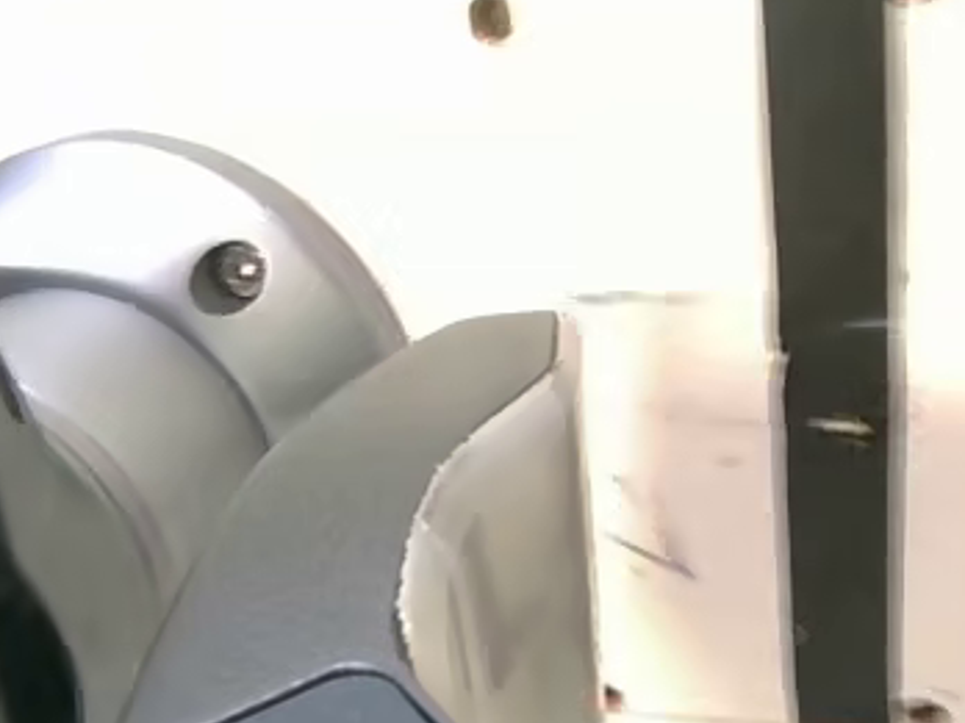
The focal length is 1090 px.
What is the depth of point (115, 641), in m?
0.153
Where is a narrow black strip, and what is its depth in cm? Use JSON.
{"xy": [827, 42], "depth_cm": 15.8}
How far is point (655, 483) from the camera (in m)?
0.199
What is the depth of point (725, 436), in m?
0.191
